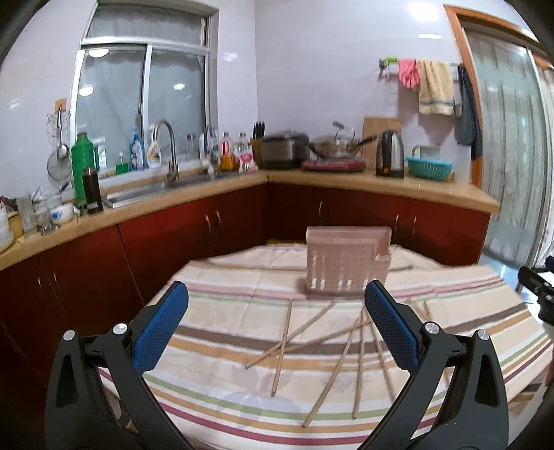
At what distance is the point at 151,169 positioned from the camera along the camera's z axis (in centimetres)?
112.7

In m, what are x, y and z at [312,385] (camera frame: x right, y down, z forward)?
(0.053, 0.243, 0.249)

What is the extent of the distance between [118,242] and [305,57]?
170.3cm

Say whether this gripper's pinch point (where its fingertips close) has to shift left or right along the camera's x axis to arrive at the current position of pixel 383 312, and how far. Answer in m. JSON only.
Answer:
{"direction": "right", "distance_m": 0.053}

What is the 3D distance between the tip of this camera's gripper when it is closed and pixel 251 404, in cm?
24.3

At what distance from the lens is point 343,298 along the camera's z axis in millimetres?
436

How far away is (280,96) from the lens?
5.037 feet

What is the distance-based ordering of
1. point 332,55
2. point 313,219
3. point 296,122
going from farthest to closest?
point 296,122, point 332,55, point 313,219

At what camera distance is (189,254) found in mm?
826

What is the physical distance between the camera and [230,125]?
1.53 m

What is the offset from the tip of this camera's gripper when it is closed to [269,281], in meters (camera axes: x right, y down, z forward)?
(-0.019, 0.110, 0.391)

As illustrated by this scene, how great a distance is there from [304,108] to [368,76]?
1.813 ft

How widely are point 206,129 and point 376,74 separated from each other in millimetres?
1217

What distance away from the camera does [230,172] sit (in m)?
1.27

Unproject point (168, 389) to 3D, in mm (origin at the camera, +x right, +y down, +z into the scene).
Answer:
(-171, 260, 227)

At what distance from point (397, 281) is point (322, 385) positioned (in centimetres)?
34.1

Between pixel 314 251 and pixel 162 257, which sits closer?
pixel 314 251

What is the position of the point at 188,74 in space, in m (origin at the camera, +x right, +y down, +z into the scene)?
(-0.707, -1.188, 1.277)

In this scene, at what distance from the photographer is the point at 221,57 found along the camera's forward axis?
1.28 meters

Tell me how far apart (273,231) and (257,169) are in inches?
16.59

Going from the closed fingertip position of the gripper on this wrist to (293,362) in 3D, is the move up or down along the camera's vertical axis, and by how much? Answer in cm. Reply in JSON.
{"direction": "down", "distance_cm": 19.2}

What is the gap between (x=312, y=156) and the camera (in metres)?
1.27

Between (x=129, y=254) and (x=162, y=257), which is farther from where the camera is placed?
(x=162, y=257)

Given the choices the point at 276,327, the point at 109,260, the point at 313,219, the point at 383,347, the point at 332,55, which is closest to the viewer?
the point at 383,347

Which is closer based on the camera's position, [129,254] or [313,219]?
[129,254]

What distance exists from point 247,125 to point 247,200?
950 mm

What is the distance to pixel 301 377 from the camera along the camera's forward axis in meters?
0.27
